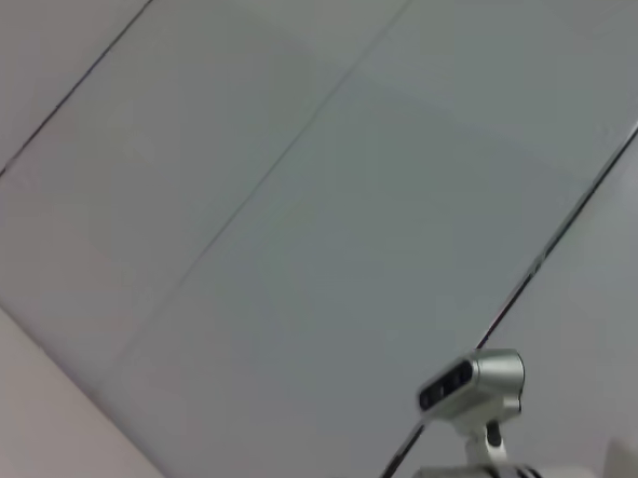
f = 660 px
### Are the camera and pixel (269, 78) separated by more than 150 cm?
no

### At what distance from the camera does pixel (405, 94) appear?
96.6 cm

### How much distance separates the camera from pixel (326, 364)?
84.4 cm

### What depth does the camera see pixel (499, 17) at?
97.1 cm

